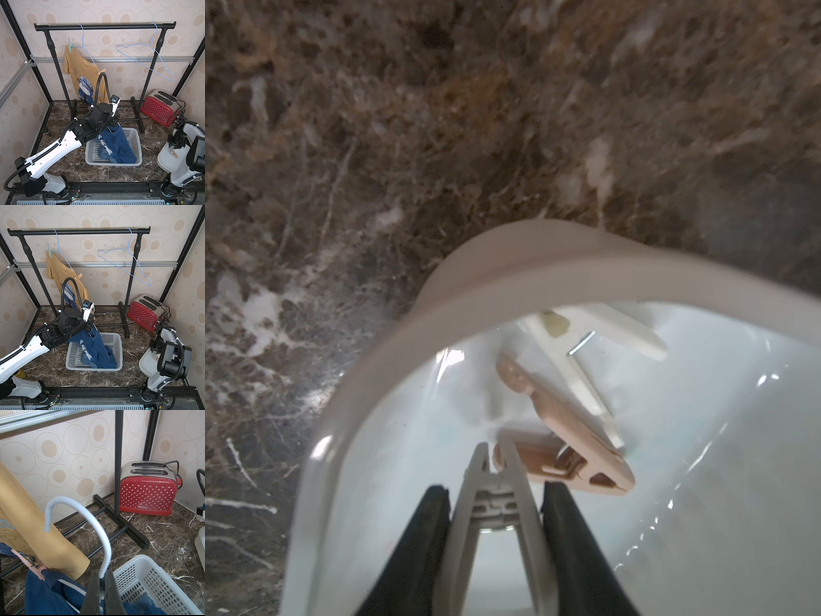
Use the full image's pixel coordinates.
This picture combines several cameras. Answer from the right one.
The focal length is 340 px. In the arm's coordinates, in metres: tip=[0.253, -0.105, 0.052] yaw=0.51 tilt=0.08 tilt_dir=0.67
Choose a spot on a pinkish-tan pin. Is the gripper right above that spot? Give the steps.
Pinkish-tan pin: at (565, 427)
Spot straight below the gripper: (491, 399)
Offset right in the image ≈ 0.026 m
Offset up in the image ≈ -0.004 m
Image right, in the arm's axes = (cos(yaw), sin(yaw)) = (cos(0.51), sin(0.51)) = (0.873, 0.488)
Image up, in the arm's axes = (-sin(yaw), cos(yaw)) = (-0.488, 0.873)
Move = offset right * image right + offset up * image up = 0.026 * (0.873, 0.488) + (-0.004) * (-0.488, 0.873) = (0.025, 0.009) m
Target = tip + move = (0.253, -0.105) + (0.025, 0.009) = (0.278, -0.096) m
Length of the move = sqrt(0.025^2 + 0.009^2) = 0.027 m
Lined up (within 0.02 m)? 0.027 >= 0.02, so no
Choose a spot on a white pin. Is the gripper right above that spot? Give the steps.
White pin: at (619, 332)
Spot straight below the gripper: (491, 399)
Offset right in the image ≈ 0.038 m
Offset up in the image ≈ 0.034 m
Image right, in the arm's axes = (cos(yaw), sin(yaw)) = (cos(0.51), sin(0.51)) = (0.873, 0.488)
Image up, in the arm's axes = (-sin(yaw), cos(yaw)) = (-0.488, 0.873)
Move = offset right * image right + offset up * image up = 0.038 * (0.873, 0.488) + 0.034 * (-0.488, 0.873) = (0.017, 0.048) m
Target = tip + move = (0.253, -0.105) + (0.017, 0.048) = (0.270, -0.057) m
Length of the move = sqrt(0.017^2 + 0.048^2) = 0.051 m
Lined up (within 0.02 m)? 0.051 >= 0.02, so no
